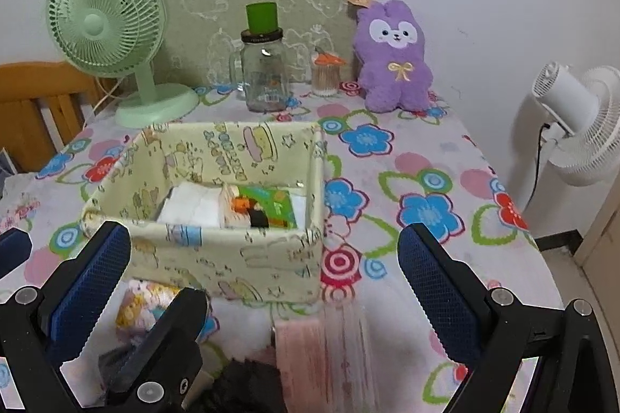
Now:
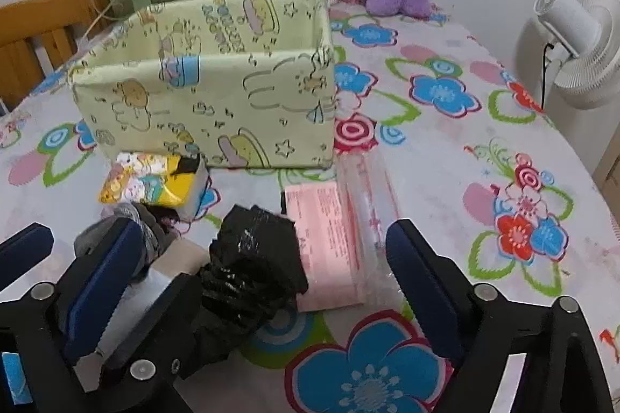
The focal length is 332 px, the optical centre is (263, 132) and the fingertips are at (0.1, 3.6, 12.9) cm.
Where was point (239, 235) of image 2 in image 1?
[235, 383]
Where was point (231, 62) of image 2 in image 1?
[229, 237]
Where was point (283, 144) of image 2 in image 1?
[274, 289]
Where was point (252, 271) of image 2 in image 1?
[244, 404]
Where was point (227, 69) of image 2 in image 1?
[226, 242]
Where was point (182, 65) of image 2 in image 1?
[186, 233]
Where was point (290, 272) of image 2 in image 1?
[274, 407]
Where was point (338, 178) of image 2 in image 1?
[320, 317]
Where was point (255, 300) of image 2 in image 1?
out of view
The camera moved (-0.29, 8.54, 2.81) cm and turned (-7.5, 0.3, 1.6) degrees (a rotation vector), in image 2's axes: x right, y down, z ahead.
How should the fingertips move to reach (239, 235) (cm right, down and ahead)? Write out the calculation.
Same point in image 1: (235, 383)
Lens distortion: too large to triangulate
Depth by eye ~ 15.4 cm
Right of the camera ~ -1.2 cm
Down from the camera ~ 5.0 cm
From the fingertips = (right, down, depth) - fingertips = (-1.2, 5.0, 15.4) - (0.1, 3.6, 12.9) = (-1.3, 1.4, 2.5) cm
Between the fingers? no
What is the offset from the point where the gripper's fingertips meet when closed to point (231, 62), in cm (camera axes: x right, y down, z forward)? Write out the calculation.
Same point in image 1: (229, 237)
Lens distortion: small
Without the rotation = (229, 237) rotated by (7.5, -0.3, -1.6) degrees = (231, 192)
Disparity in y = 192 - 62 = 130 px
Pixels from centre = 192 - 132 = 60 px
Depth = (focal length * move down - pixels from centre * move ahead) / disparity = (332 * 8.54 - 60 * 2.81) / 130 = (2835.28 - 168.6) / 130 = 2666.68 / 130 = 20.5 cm
Right of the camera = (x - centre x) * depth / focal length = (231 - 263) * 20.5 / 332 = -2.0 cm
Down from the camera = (y - centre y) * depth / focal length = (62 - 132) * 20.5 / 332 = -4.3 cm
From the fingertips = (right, down, depth) - fingertips = (-2.0, -4.3, 20.5) - (0.1, 3.6, 12.9) = (-2.1, -7.9, 7.6) cm
Between the fingers? no
